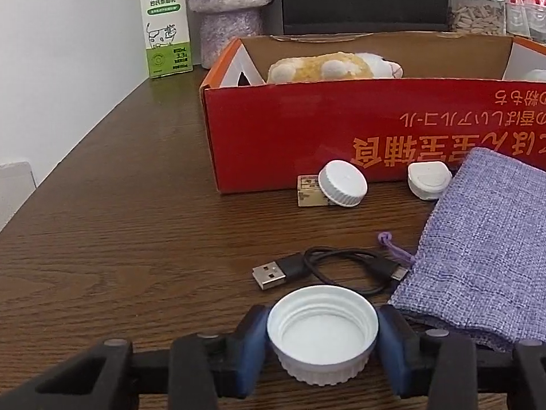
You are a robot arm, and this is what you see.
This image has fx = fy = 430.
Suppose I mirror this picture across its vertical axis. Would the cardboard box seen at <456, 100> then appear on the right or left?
left
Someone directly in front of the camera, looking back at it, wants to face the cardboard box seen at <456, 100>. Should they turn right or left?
left
